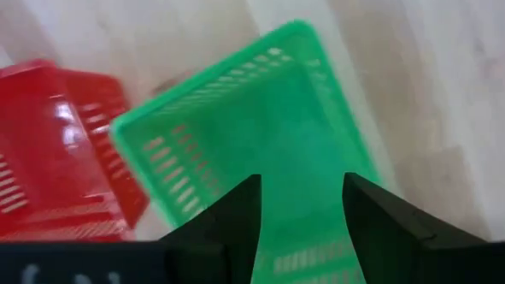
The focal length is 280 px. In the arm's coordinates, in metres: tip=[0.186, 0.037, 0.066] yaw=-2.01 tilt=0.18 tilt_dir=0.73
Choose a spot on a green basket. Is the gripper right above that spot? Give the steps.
Green basket: pixel (255, 119)
Where the gripper would land: (311, 131)
Error right in the image ≈ -0.037 m
Error up in the image ≈ 0.007 m
Image right, in the arm's axes = (cos(yaw), sin(yaw)) = (cos(-2.01), sin(-2.01)) = (-0.425, -0.905)
Image up, in the arm's axes = (-sin(yaw), cos(yaw)) = (0.905, -0.425)
Move = error right * image right + error up * image up = -0.037 * (-0.425, -0.905) + 0.007 * (0.905, -0.425) = (0.022, 0.031) m
Target = tip + move = (0.186, 0.037) + (0.022, 0.031) = (0.208, 0.068) m
Length of the move = sqrt(0.022^2 + 0.031^2) = 0.038 m
Lined up (within 0.02 m)? 0.038 >= 0.02, so no
